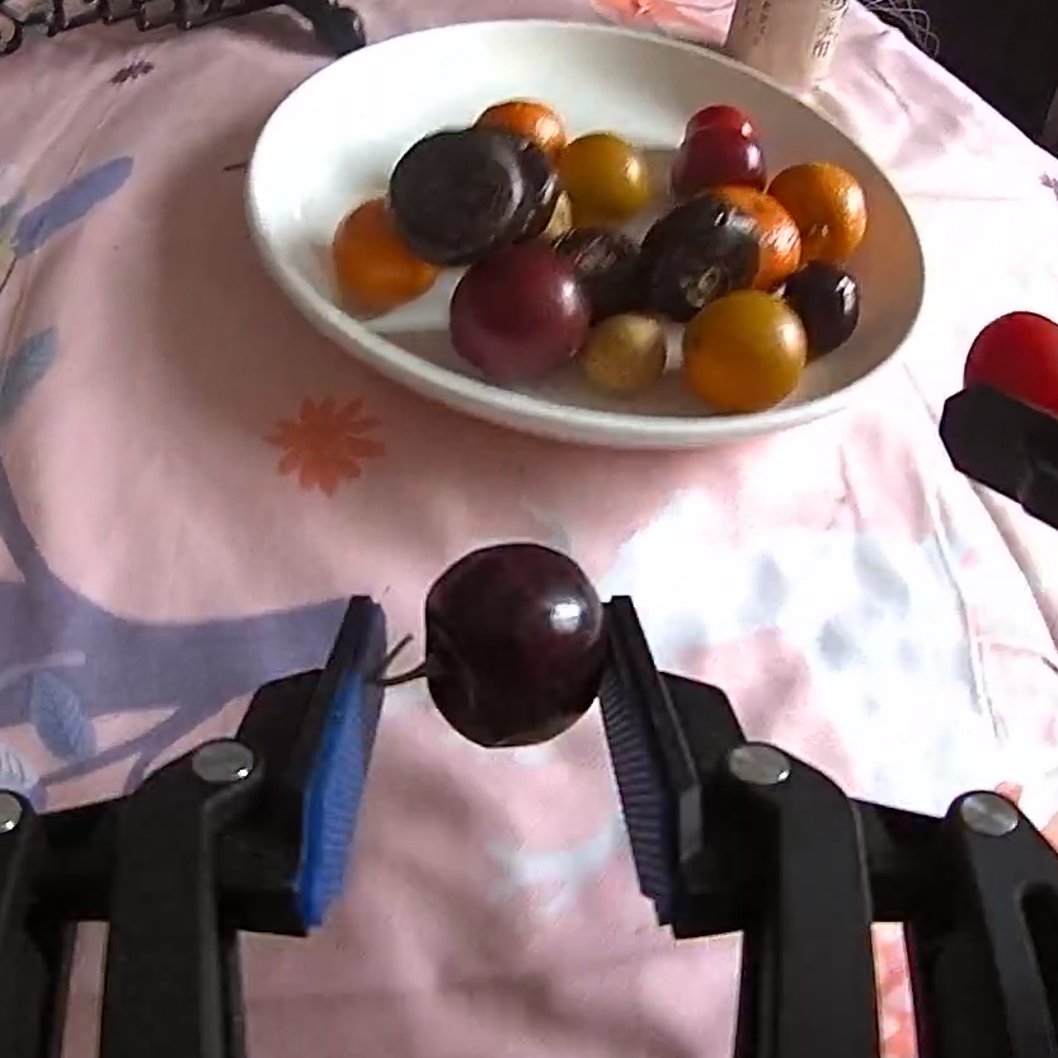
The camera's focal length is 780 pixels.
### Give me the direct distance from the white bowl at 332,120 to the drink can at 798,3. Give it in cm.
Around 26.6 centimeters, point to point.

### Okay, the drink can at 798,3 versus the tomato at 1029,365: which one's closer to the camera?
The tomato, I think.

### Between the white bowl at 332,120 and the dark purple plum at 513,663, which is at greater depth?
The white bowl is deeper.

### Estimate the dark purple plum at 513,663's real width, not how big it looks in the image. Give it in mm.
25 millimeters wide.

